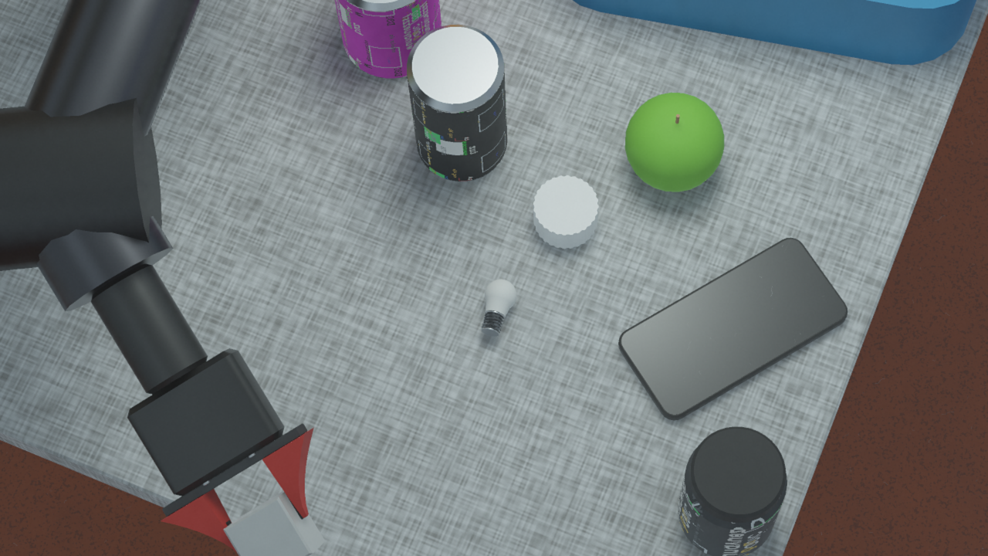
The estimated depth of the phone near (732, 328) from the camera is 1.45 m.
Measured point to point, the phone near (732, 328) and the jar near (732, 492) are 0.17 m apart.
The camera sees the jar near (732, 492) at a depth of 1.31 m.
